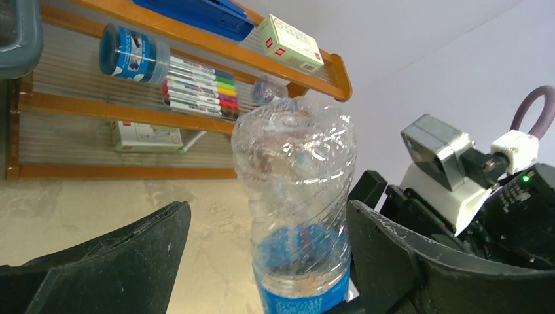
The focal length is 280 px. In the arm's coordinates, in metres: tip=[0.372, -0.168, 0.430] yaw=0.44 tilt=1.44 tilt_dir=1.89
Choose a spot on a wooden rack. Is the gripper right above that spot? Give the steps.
Wooden rack: pixel (31, 101)
Spot straight below the gripper: (267, 205)
Gap right in the image ≈ -0.129 m
Gap up in the image ≈ 0.157 m
Image right, in the arm's axes = (cos(yaw), sin(yaw)) = (cos(0.44), sin(0.44)) = (0.905, 0.426)
Image up, in the arm's axes = (-sin(yaw), cos(yaw)) = (-0.426, 0.905)
Move = gap right × image right + gap up × image up = -0.129 × (0.905, 0.426) + 0.157 × (-0.426, 0.905) = (-0.184, 0.087) m
Goal = tip + move = (0.372, -0.168) + (-0.184, 0.087) = (0.188, -0.081) m
Length of the move = √((-0.184)² + 0.087²) = 0.204 m
Lined up (within 0.02 m)? 0.204 ≥ 0.02, so no
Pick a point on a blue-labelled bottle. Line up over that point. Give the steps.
Blue-labelled bottle: pixel (133, 58)
Spot straight below the gripper: (267, 205)
Gap right in the image ≈ -0.061 m
Gap up in the image ≈ 0.241 m
Image right, in the arm's axes = (cos(yaw), sin(yaw)) = (cos(0.44), sin(0.44)) = (0.905, 0.426)
Image up, in the arm's axes = (-sin(yaw), cos(yaw)) = (-0.426, 0.905)
Move = gap right × image right + gap up × image up = -0.061 × (0.905, 0.426) + 0.241 × (-0.426, 0.905) = (-0.158, 0.192) m
Goal = tip + move = (0.372, -0.168) + (-0.158, 0.192) = (0.214, 0.024) m
Length of the move = √((-0.158)² + 0.192²) = 0.249 m
Lined up already (within 0.02 m)? 0.249 ≥ 0.02, so no
